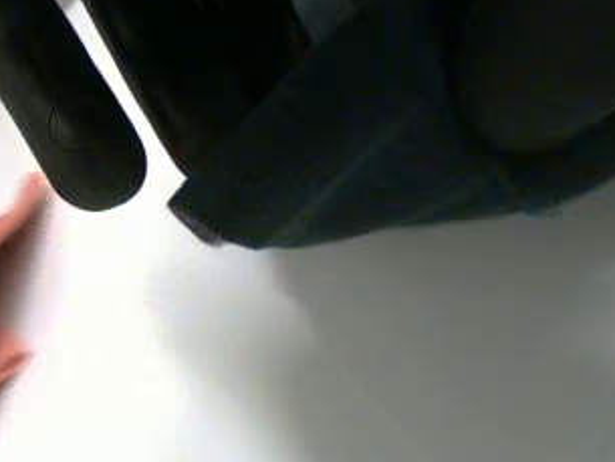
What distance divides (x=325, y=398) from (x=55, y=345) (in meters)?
0.133

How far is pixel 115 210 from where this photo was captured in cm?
31.1

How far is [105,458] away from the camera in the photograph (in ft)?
0.733

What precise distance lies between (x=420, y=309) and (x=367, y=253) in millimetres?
27

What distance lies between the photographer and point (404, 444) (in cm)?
16.2

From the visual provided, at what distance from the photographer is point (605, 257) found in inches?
6.19

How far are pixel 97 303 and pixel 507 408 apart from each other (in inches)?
6.63

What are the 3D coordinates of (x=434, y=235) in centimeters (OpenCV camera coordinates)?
(3.0, 0.1, 19.1)

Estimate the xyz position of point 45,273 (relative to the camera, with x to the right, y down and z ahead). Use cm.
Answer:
(-10.6, 1.7, 32.1)

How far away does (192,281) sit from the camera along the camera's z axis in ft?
0.809

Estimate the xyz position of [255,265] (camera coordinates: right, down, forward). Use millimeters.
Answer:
(-15, 10, 231)

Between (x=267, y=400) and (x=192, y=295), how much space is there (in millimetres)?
58

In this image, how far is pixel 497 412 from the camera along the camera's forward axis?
15.3 cm

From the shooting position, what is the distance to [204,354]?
0.222 metres

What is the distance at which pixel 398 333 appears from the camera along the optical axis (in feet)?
0.593

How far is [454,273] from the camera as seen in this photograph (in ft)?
0.591
